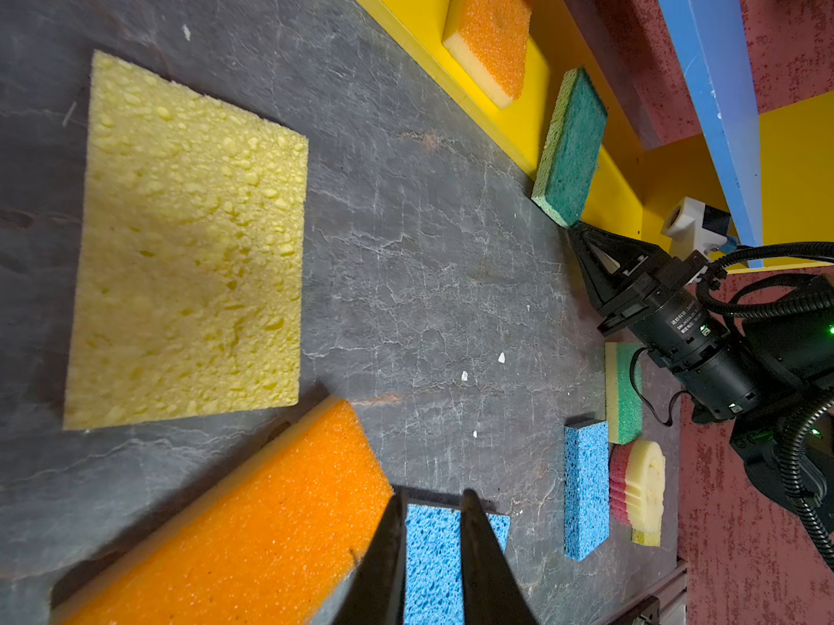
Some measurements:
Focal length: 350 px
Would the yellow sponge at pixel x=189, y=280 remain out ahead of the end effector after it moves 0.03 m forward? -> Yep
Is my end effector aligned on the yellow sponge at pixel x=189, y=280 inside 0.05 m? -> Nope
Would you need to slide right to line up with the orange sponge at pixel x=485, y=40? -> Yep
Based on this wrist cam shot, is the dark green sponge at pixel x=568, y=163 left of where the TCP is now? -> Nope
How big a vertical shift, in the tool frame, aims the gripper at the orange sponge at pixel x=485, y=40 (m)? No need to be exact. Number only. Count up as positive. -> 0.14
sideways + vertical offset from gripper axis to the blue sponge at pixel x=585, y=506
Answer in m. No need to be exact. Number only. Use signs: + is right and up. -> [0.16, -0.24]
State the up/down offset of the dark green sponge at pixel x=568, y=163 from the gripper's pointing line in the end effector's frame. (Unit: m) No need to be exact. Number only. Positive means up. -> 0.05
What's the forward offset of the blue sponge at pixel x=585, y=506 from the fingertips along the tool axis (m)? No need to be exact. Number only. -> 0.17
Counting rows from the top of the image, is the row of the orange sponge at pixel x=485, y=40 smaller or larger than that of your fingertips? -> Smaller
